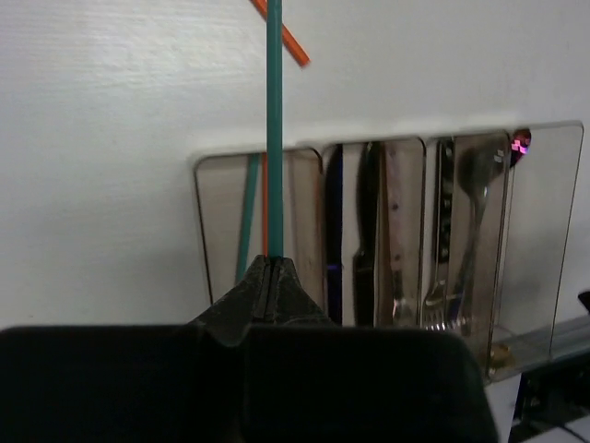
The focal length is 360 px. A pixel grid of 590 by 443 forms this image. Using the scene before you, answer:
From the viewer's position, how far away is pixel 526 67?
33.3 centimetres

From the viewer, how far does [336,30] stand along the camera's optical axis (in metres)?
0.269

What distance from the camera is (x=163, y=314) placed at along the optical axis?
0.926 feet

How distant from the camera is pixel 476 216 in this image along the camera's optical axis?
0.355 meters

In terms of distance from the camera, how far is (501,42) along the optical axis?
31.7 centimetres

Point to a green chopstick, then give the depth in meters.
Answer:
[247, 217], 0.282 meters

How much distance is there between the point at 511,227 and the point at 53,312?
42.5cm

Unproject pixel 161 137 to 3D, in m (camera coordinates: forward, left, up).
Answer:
(0.250, 0.087, 0.060)

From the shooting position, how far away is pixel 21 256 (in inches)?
9.48

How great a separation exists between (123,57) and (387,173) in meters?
0.213

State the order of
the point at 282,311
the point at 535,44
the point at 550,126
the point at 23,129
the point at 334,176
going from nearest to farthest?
1. the point at 282,311
2. the point at 23,129
3. the point at 334,176
4. the point at 535,44
5. the point at 550,126

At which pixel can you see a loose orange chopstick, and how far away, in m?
(293, 48), 0.260 m

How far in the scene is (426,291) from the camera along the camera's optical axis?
1.179 ft

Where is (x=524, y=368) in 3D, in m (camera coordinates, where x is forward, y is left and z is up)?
(0.436, -0.288, -0.175)

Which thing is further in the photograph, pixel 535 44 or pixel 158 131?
pixel 535 44

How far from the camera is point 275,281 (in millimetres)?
111

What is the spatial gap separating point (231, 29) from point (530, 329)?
1.504ft

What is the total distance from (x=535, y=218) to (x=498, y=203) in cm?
6.0

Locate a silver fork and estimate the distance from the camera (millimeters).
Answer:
(442,231), 337 millimeters

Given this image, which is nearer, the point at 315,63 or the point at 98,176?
the point at 98,176
